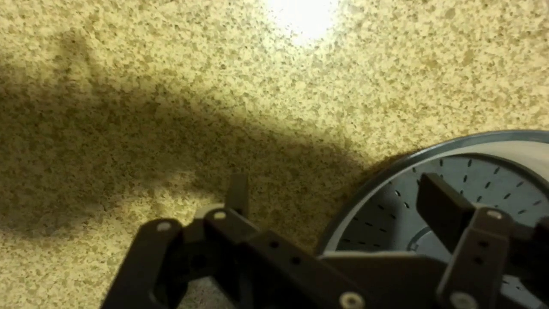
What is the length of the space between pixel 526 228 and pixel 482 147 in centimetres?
14.6

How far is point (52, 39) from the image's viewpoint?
11.31 inches

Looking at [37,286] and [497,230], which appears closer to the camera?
[497,230]

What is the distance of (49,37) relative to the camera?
28.7 centimetres

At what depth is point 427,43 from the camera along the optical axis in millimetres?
275

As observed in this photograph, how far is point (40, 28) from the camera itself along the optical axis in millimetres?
286

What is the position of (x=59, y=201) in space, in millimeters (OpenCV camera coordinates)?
(-220, 47, 320)

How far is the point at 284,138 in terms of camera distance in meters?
0.298

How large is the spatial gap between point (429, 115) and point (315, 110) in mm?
103

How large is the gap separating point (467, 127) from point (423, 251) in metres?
0.124

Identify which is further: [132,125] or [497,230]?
[132,125]

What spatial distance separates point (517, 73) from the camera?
0.908 feet

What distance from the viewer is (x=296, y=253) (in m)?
0.089

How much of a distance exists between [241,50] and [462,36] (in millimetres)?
193

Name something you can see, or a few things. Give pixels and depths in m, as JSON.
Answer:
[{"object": "round grey-and-white collapsible colander", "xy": [484, 180], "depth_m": 0.283}]

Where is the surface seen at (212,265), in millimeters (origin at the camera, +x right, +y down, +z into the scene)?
(-24, 41, 117)

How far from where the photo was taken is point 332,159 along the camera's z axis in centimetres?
30.0
